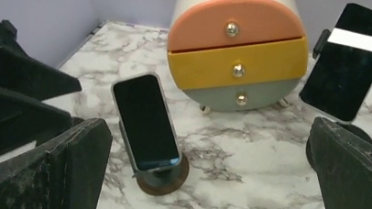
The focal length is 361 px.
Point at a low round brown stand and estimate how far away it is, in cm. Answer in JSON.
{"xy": [164, 180], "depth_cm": 60.1}
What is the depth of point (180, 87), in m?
0.62
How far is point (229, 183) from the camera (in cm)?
59.2
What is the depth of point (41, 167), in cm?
9.3
